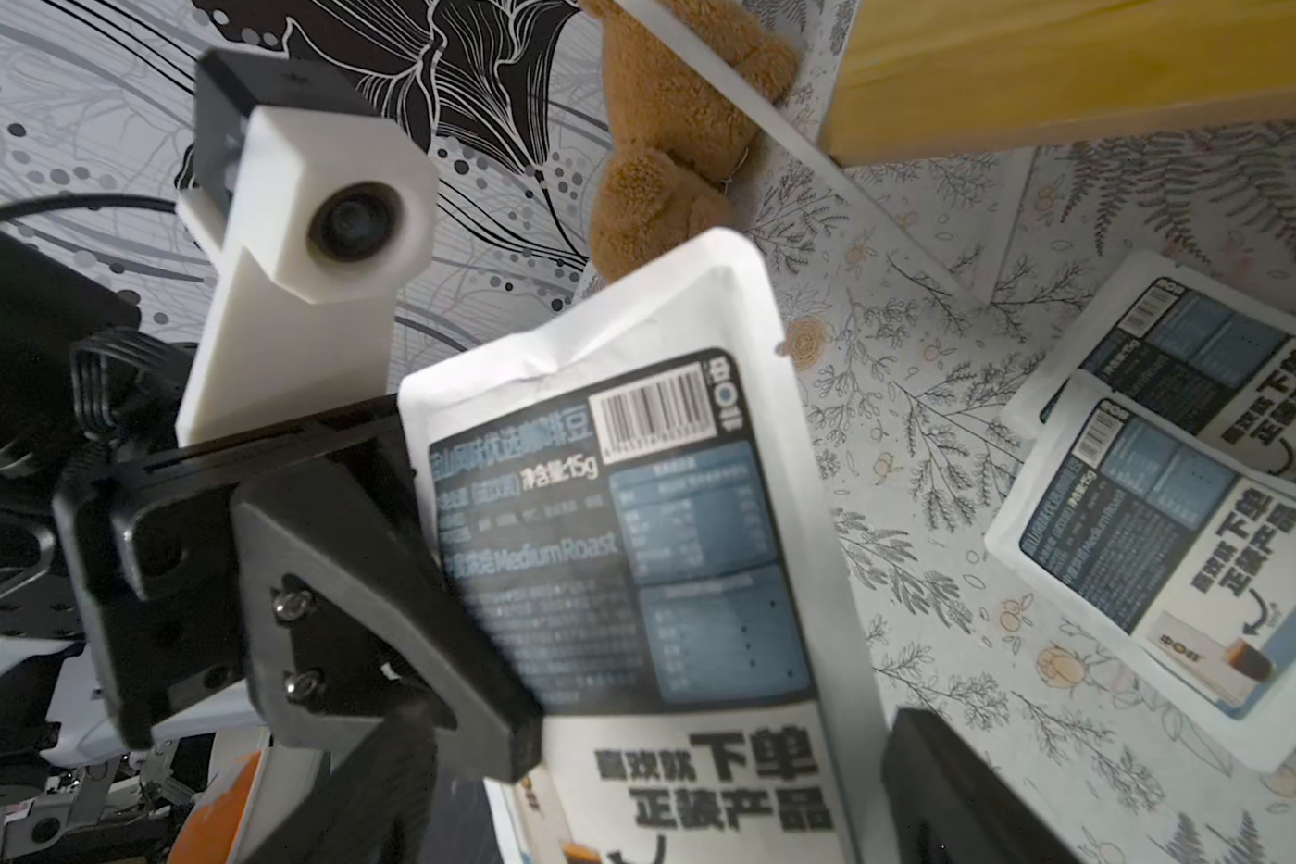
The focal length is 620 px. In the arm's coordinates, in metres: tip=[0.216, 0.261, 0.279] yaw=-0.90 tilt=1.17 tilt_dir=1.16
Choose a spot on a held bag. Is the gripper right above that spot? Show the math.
Held bag: pixel (646, 554)
Where the gripper would land: (689, 744)
Error right in the image ≈ 0.006 m (as if seen from straight overhead; perspective puts the point's pixel left of the landing spot)
Error up in the image ≈ 0.025 m
Image right, in the arm's axes = (cos(yaw), sin(yaw)) = (cos(-0.90), sin(-0.90)) = (0.622, -0.783)
Image up, in the arm's axes = (-sin(yaw), cos(yaw)) = (0.783, 0.622)
Move = error right · image right + error up · image up = 0.006 · (0.622, -0.783) + 0.025 · (0.783, 0.622) = (0.023, 0.011) m
New position = tip + move = (0.216, 0.261) + (0.023, 0.011) = (0.239, 0.272) m
Length of the move = √(0.023² + 0.011²) = 0.025 m
Lined up (within 0.02 m)? 0.025 ≥ 0.02, so no
